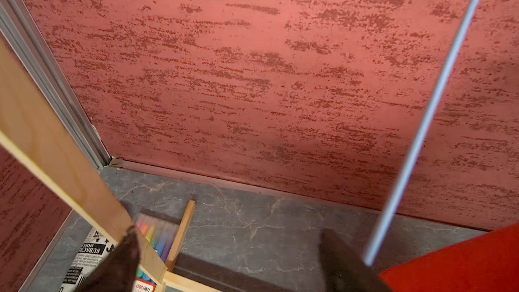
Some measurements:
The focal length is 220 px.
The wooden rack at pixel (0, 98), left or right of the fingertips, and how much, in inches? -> 4.0 inches to the left
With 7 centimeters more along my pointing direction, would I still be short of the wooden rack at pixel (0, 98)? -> No
